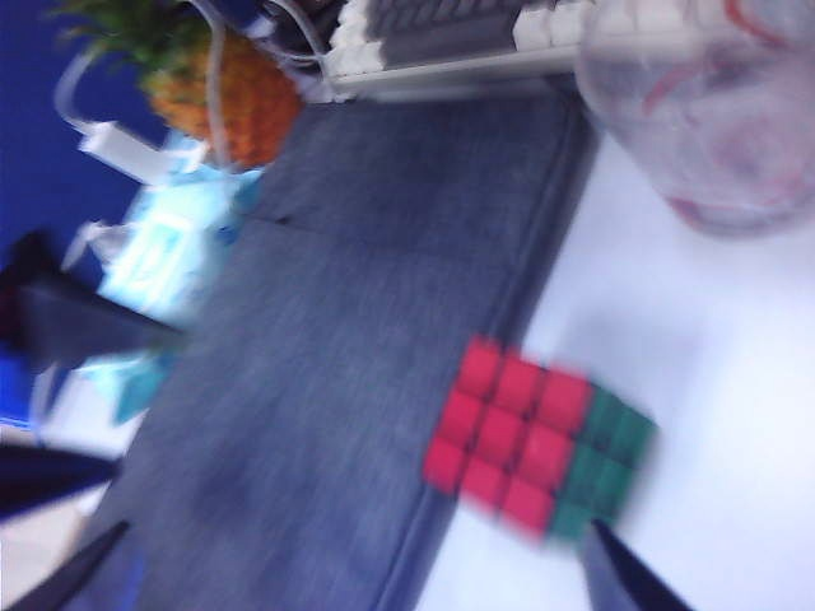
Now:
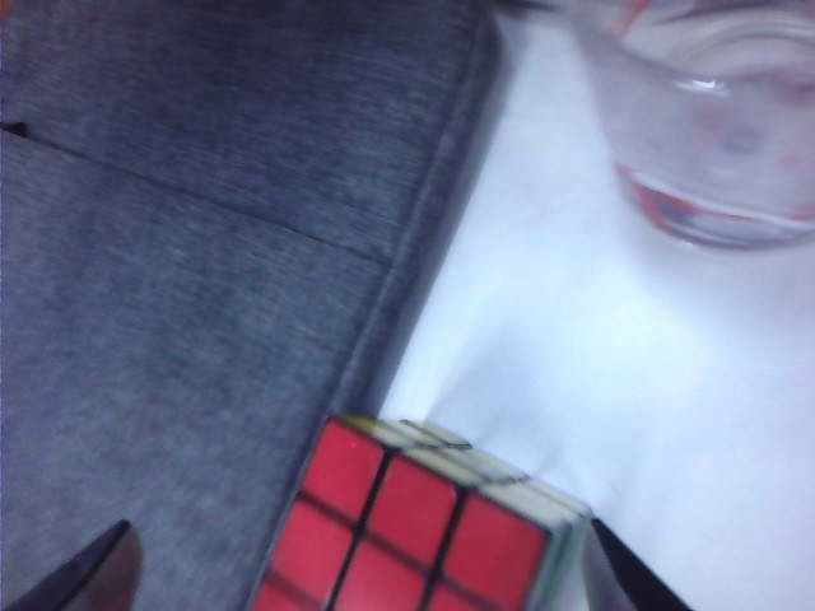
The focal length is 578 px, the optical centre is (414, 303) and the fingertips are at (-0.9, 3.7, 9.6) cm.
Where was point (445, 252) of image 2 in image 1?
[555, 265]
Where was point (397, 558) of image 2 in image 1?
[508, 412]
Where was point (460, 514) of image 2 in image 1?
[544, 384]
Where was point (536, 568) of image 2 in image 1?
[590, 406]
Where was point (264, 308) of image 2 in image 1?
[434, 308]
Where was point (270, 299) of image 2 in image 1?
[438, 302]
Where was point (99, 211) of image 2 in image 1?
[333, 264]
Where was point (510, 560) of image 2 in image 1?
[572, 404]
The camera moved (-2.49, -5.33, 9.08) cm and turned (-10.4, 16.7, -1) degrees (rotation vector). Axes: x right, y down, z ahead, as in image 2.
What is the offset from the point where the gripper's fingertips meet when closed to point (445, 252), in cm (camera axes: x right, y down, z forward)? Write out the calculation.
Same point in image 1: (555, 265)
Lens distortion: small
Without the rotation = (555, 265) rotated by (10.4, -16.7, 1) degrees = (386, 160)
Parallax in y = 160 − 252 = -92 px
Pixels from centre = 160 − 303 = -143 px
Depth = (focal length × move down − pixels from centre × move ahead) / parallax = (578 × (-5.33) − (-143) × 9.08) / (-92) = (-3080.74 − (-1298.44)) / (-92) = -1782.3 / (-92) = 19.4 cm
Right of the camera = (x − centre x) × depth / focal length = (445 − 414) × 19.4 / 578 = 1.0 cm
Down from the camera = (y − centre y) × depth / focal length = (252 − 303) × 19.4 / 578 = -1.7 cm
Offset = (right, down, depth) − fingertips = (1.0, -1.7, 19.4) − (-0.9, 3.7, 9.6) = (1.9, -5.4, 9.8) cm
Between the fingers? no
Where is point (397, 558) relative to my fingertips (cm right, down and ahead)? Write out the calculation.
Same point in image 1: (508, 412)
Lens distortion: small
Without the rotation = (508, 412) rotated by (10.4, -16.7, 1) degrees = (337, 305)
Parallax in y = 305 − 558 = -253 px
Pixels from centre = 305 − 303 = 2 px
Depth = (focal length × move down − pixels from centre × move ahead) / parallax = (578 × (-5.33) − 2 × 9.08) / (-253) = (-3080.74 − 18.16) / (-253) = -3098.9 / (-253) = 12.2 cm
Right of the camera = (x − centre x) × depth / focal length = (397 − 414) × 12.2 / 578 = -0.4 cm
Down from the camera = (y − centre y) × depth / focal length = (558 − 303) × 12.2 / 578 = 5.4 cm
Offset = (right, down, depth) − fingertips = (-0.4, 5.4, 12.2) − (-0.9, 3.7, 9.6) = (0.5, 1.7, 2.6) cm
Between the fingers? no
